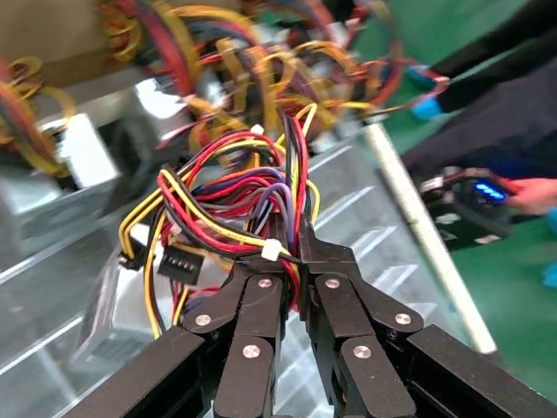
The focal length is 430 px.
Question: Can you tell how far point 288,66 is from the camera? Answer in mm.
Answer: around 387 mm

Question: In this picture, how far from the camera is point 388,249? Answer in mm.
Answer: around 708 mm

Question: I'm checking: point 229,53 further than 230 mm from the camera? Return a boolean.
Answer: true

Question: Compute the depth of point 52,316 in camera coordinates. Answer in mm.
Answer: around 452 mm

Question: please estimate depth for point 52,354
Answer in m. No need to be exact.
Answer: around 0.44 m

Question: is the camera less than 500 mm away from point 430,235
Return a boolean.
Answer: false

